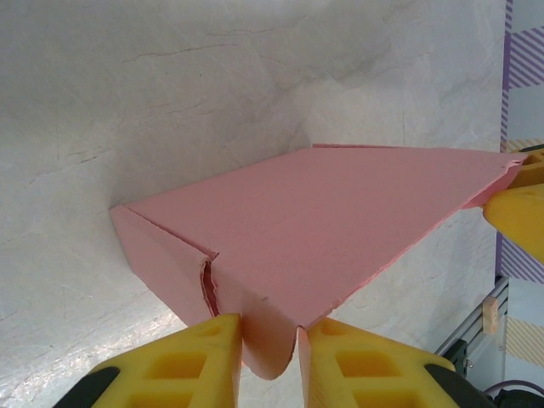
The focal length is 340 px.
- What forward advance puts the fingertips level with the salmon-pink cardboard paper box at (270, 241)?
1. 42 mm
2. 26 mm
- 2
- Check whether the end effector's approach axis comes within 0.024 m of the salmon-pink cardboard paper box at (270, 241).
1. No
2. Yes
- 2
